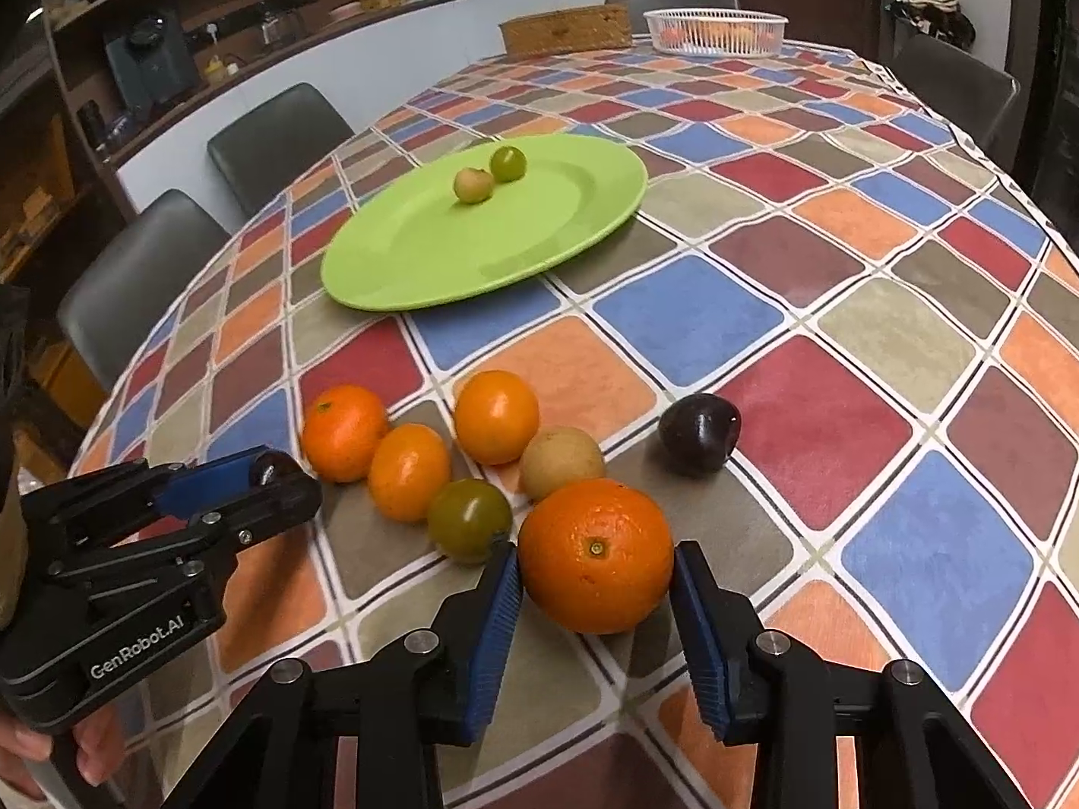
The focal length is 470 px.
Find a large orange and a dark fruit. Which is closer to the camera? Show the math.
Large orange: at (595, 547), depth ≈ 10.7 cm
Dark fruit: at (700, 427), depth ≈ 14.8 cm
Comparison: 10.7 < 14.8
Closer to the camera: large orange
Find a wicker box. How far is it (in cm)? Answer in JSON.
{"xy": [603, 26], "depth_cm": 65.8}
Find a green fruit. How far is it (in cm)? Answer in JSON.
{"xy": [468, 513], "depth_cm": 14.0}
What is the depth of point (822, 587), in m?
0.131
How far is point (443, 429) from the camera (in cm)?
18.9
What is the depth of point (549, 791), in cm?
10.6
